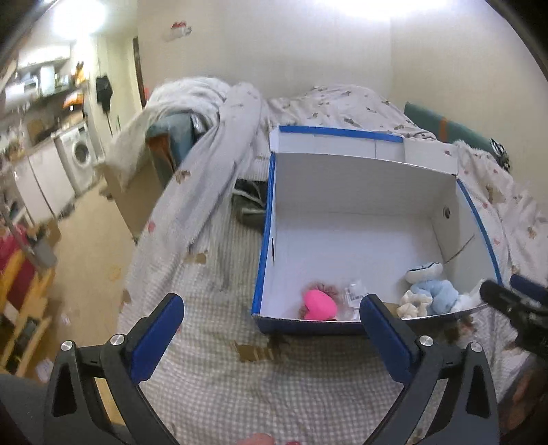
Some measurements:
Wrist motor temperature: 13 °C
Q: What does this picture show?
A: A black gripper reaches towards an open white box holding a few small soft-looking items on a rumpled patterned cover, with a room and a washing machine in the background.
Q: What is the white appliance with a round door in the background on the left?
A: It looks like a front-loading washing machine.
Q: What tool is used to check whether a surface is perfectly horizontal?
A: A spirit level
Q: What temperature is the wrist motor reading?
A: 13 °C
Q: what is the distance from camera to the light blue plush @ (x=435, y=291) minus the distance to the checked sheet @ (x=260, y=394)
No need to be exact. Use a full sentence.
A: The depth of the light blue plush @ (x=435, y=291) exceeds that of the checked sheet @ (x=260, y=394) by 4 cm.
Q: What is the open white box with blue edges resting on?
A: A rumpled patterned cover
